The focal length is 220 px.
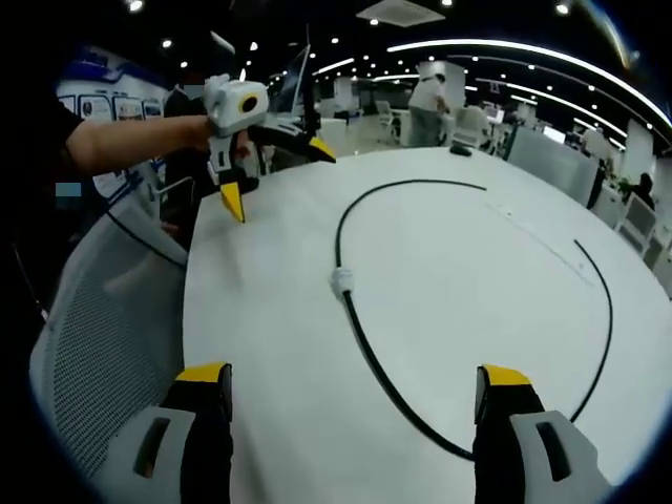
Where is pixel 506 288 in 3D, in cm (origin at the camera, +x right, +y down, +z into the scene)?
(20.8, 3.6, 22.9)

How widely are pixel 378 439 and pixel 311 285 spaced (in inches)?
7.11

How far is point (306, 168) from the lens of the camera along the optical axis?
609mm

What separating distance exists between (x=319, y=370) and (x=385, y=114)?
4.73 m

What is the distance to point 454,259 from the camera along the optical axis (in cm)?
27.8

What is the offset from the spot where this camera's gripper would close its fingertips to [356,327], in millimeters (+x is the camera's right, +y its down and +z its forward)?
(7, 2, 79)

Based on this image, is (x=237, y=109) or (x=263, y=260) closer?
(x=237, y=109)

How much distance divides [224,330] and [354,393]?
15.1 centimetres

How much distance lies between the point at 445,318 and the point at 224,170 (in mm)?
301

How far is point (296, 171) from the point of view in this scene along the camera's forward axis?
59.4cm

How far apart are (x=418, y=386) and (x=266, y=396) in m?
0.13

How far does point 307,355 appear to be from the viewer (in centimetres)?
18.8

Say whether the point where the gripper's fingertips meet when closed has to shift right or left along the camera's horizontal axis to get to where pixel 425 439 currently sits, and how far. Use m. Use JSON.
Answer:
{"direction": "right", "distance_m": 0.058}

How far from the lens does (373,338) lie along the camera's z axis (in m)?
0.20

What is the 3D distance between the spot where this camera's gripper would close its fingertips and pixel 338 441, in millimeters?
76

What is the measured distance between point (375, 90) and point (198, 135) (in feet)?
20.11

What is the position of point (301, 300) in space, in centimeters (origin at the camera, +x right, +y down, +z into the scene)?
(-4.7, 4.5, 23.9)

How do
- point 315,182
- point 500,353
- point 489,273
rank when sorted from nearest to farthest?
point 500,353, point 489,273, point 315,182

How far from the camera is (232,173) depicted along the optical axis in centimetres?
22.6

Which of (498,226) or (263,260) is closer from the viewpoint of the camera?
(263,260)

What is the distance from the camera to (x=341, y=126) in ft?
5.82

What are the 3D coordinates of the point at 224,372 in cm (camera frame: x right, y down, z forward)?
(-5.9, 5.5, 8.7)

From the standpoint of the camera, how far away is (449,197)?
16.85 inches

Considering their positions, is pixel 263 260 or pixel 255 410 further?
pixel 263 260

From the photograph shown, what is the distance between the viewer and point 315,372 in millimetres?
175

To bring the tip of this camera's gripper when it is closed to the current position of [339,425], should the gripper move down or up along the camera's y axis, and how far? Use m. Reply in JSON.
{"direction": "down", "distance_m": 0.066}

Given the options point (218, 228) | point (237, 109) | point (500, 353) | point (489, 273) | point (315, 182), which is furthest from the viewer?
point (315, 182)
